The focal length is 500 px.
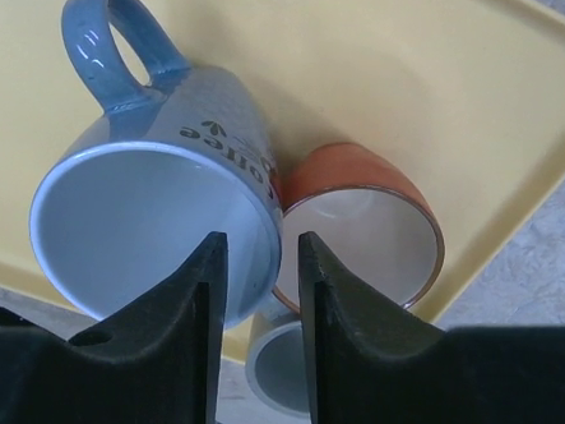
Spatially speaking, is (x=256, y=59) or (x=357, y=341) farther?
(x=256, y=59)

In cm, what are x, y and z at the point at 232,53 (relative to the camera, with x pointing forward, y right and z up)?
(19.2, -1.9, 6.2)

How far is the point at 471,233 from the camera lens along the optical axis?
0.790 feet

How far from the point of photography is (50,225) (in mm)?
136

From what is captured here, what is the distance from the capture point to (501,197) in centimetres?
22.9

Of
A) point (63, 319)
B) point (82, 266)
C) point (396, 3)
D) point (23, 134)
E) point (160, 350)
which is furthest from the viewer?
point (63, 319)

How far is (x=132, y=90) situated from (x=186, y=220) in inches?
2.60

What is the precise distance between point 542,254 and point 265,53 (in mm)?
170

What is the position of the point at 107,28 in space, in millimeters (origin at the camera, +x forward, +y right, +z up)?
(123, -44, 46)

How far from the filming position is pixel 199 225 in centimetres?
18.6

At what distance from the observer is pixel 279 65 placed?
19.4cm

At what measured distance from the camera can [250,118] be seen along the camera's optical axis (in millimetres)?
166

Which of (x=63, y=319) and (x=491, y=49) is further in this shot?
(x=63, y=319)

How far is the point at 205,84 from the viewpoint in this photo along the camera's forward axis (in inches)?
6.44

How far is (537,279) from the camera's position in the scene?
0.858 feet

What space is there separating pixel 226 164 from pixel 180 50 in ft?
0.294

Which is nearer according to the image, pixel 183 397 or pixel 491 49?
pixel 183 397

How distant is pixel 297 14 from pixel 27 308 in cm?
22.1

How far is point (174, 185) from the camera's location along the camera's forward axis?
194 mm

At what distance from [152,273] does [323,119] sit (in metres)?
0.094

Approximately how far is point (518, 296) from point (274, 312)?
142 millimetres

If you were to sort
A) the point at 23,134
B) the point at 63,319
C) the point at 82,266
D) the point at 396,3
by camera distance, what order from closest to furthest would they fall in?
the point at 82,266 → the point at 396,3 → the point at 23,134 → the point at 63,319

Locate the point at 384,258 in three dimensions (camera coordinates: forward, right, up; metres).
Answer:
(0.206, 0.041, -0.019)
